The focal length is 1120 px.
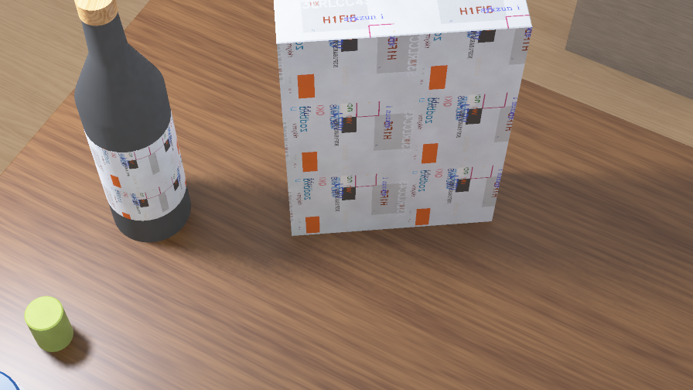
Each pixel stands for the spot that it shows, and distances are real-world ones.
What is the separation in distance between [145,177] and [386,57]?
25.6cm

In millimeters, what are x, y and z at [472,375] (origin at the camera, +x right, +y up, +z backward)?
(112, -161, -997)

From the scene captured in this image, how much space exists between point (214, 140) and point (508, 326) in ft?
1.16

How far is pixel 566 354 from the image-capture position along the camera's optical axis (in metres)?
1.01

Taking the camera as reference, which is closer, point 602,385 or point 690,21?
point 602,385

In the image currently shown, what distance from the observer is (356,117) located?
924 mm

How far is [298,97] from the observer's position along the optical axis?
2.936 ft

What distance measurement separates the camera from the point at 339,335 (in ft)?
3.34

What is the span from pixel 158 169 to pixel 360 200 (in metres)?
0.19

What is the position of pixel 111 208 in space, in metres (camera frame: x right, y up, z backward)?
(-0.221, -0.013, -1.050)

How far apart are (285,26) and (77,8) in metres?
0.16

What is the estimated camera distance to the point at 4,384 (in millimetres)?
849

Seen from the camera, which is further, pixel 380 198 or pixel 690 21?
pixel 690 21

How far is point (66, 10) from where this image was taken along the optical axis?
2288mm

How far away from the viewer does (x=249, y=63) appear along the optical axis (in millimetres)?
1192

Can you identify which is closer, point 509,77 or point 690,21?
point 509,77

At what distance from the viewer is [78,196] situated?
1.10m

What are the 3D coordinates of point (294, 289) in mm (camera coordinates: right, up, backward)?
(-49, -89, -1044)

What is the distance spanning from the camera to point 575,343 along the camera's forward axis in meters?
1.01

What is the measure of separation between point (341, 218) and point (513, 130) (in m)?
0.22

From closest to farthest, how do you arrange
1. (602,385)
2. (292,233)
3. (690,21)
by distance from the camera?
1. (602,385)
2. (292,233)
3. (690,21)

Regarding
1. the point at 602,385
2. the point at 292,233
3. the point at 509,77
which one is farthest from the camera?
the point at 292,233

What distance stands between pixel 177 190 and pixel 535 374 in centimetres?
36.6
